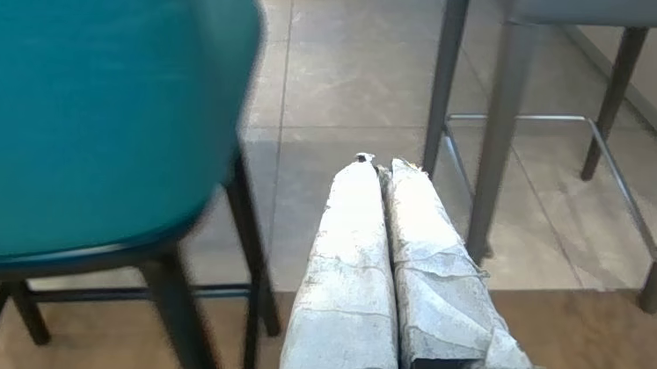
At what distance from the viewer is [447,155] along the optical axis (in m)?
1.506

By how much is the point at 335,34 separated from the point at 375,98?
20.26 inches

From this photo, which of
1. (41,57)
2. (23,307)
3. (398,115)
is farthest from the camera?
(398,115)

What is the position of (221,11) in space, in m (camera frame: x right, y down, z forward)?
(-0.101, -0.163, 0.545)

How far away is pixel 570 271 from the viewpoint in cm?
117.0

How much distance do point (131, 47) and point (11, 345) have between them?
3.024 ft

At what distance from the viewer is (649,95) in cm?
156.1

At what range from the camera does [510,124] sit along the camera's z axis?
0.866 meters

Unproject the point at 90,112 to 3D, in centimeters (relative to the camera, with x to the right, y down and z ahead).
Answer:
(-12.7, -3.8, 30.4)

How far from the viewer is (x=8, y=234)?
13.80 inches

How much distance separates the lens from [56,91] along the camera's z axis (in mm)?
288

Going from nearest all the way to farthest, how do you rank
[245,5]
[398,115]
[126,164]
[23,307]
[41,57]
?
[41,57], [126,164], [245,5], [23,307], [398,115]

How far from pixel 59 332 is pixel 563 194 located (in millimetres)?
1147

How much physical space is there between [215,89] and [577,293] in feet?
3.187

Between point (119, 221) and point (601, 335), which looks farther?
point (601, 335)

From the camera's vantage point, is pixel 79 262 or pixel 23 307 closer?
pixel 79 262

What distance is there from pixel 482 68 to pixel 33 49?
1.827 meters

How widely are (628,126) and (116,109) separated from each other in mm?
1655

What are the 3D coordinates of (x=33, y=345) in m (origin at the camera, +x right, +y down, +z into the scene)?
(-0.530, 0.290, 1.007)

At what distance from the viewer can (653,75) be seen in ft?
5.026

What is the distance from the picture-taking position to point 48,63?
277mm

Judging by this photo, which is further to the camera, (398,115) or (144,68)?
(398,115)

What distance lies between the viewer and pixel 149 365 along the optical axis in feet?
3.195
